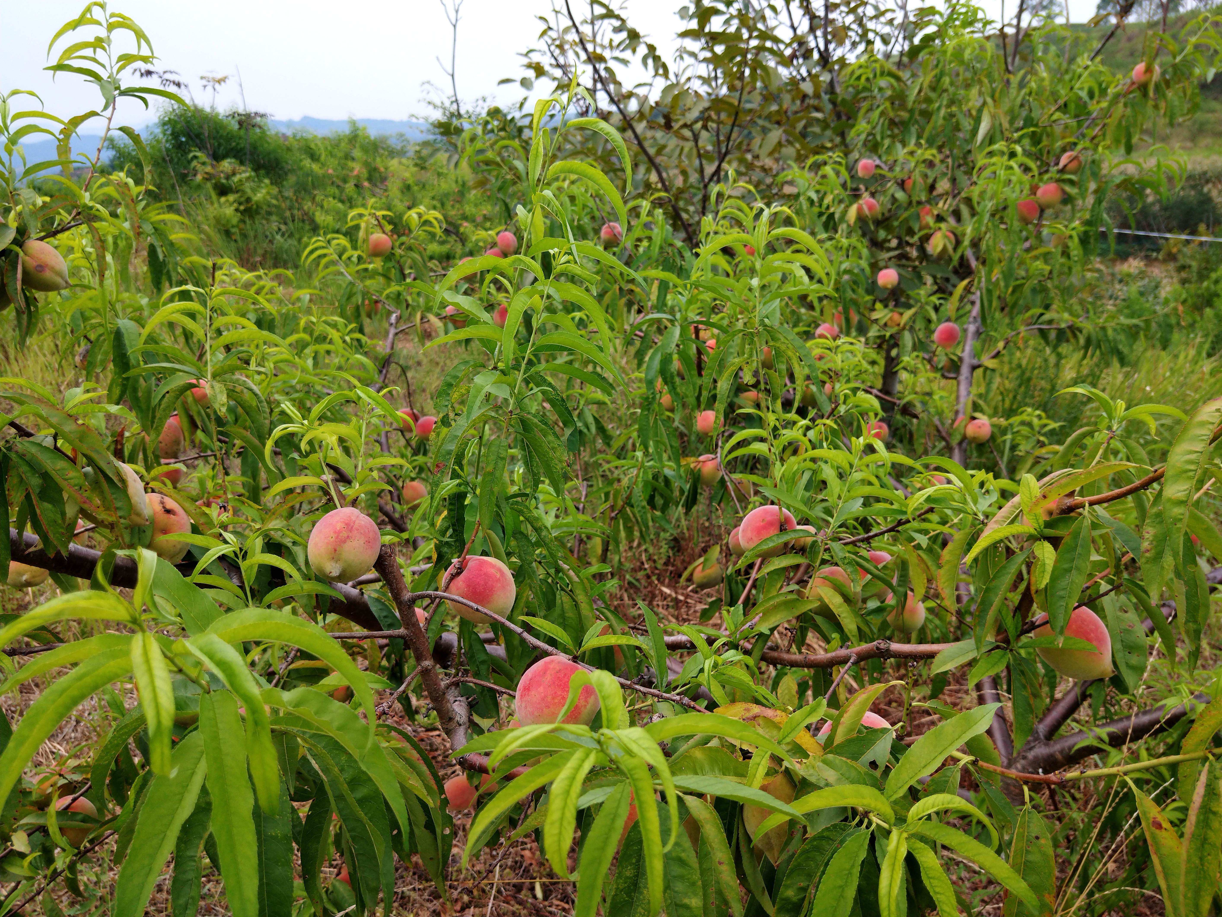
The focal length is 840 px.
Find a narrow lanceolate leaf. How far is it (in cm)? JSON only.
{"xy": [253, 715], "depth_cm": 48.2}
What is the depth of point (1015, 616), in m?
0.939
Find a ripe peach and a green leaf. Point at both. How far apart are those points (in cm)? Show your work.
Ripe peach: pixel (763, 813), depth ~ 77.9 cm
Green leaf: pixel (154, 697), depth ~ 45.6 cm
Offset across the image ~ 43.4 cm
Depth offset = 77.9 - 45.6 = 32.3 cm
Distance = sqrt(offset across the image**2 + depth offset**2) = sqrt(43.4**2 + 32.3**2) = 54.1 cm
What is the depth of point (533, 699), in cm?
85.8
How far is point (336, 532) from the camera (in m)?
0.953
